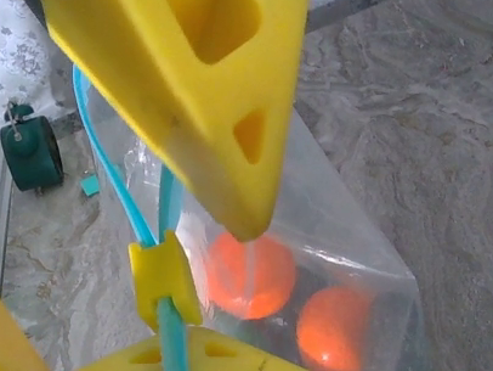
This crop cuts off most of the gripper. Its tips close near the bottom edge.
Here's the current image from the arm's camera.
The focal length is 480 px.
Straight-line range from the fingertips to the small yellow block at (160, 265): 2.5 centimetres.
